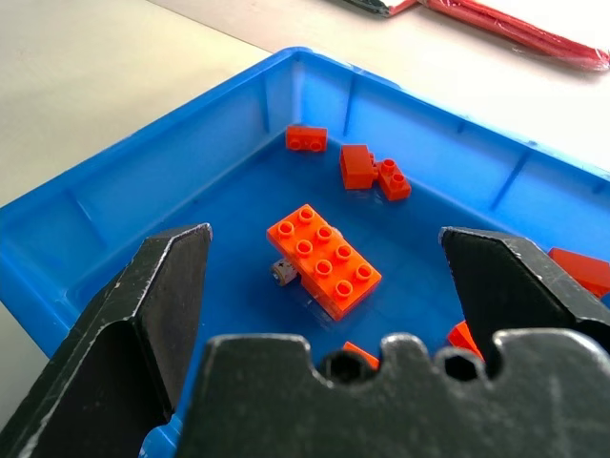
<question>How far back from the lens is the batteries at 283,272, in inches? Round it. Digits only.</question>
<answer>8</answer>
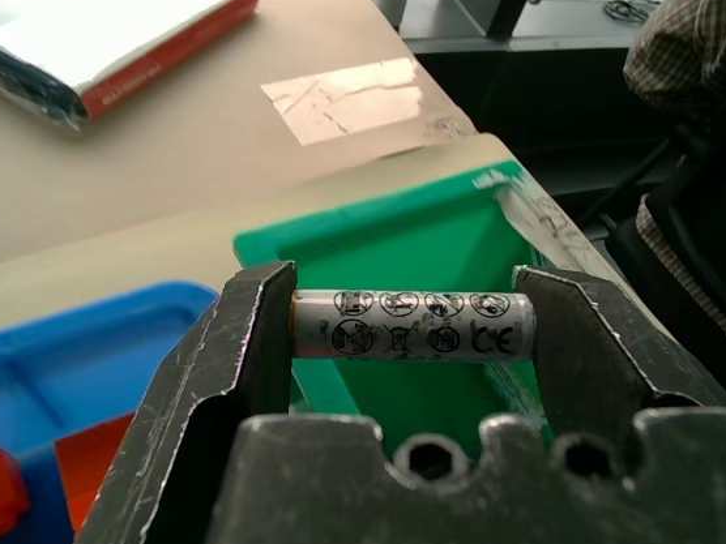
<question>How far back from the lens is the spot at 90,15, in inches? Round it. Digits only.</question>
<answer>12</answer>
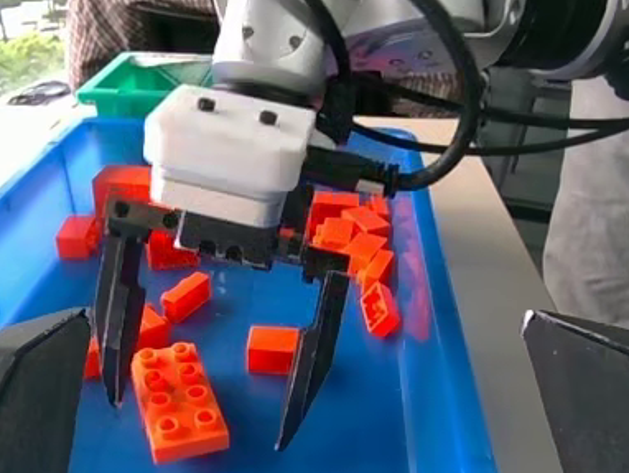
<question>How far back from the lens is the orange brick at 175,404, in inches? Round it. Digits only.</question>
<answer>10</answer>
